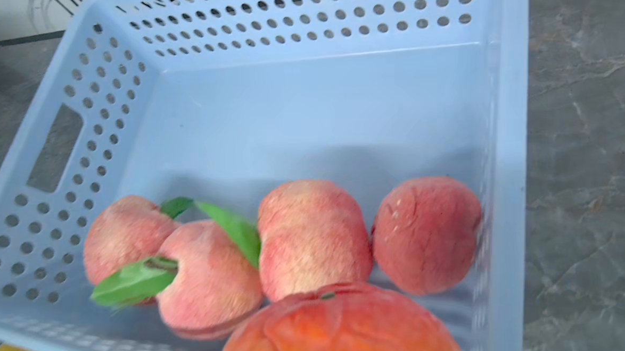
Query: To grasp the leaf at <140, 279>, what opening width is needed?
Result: 2.1 centimetres
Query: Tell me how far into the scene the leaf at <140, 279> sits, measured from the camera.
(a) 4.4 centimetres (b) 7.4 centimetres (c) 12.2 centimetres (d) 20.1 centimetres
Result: (d) 20.1 centimetres
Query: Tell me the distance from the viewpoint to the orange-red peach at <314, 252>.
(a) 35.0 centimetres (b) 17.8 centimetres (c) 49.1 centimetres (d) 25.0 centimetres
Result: (b) 17.8 centimetres
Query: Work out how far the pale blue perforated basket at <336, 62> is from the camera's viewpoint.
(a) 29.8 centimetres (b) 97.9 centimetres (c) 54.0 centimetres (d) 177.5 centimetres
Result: (a) 29.8 centimetres
